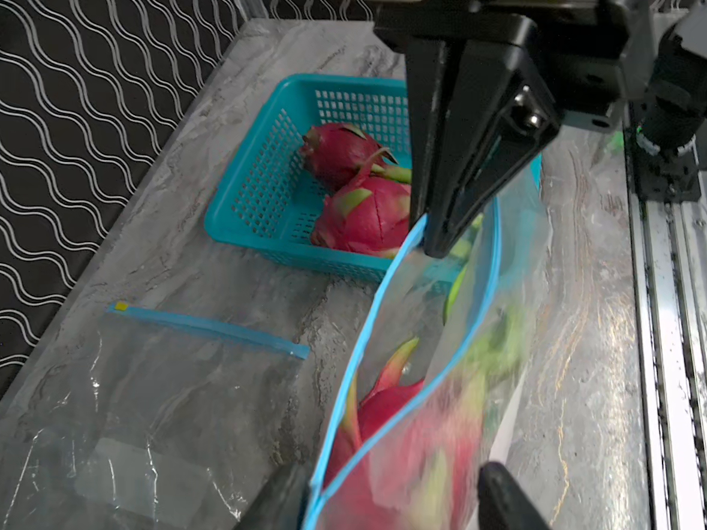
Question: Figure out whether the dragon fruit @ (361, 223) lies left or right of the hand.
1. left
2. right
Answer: 1. left

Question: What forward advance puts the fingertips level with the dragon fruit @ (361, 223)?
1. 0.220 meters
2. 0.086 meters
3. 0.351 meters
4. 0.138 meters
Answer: 3. 0.351 meters

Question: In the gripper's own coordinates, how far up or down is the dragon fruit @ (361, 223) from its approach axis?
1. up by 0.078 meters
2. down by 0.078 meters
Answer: 2. down by 0.078 meters

